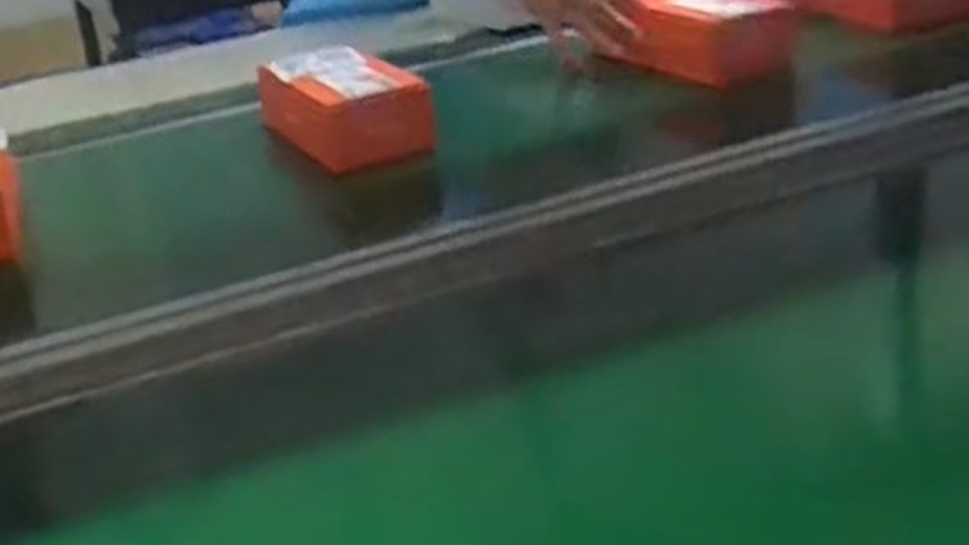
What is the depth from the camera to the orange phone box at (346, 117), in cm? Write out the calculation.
Edge pixels: (260, 107), (433, 107)
Actual size across the line of sight: about 15.5 cm
Size in pixels = 433 - 260 = 173 px
Focal length: about 1260 px
Depth = focal length * actual size / size in pixels = 1260 * 15.5 / 173 = 112.9 cm
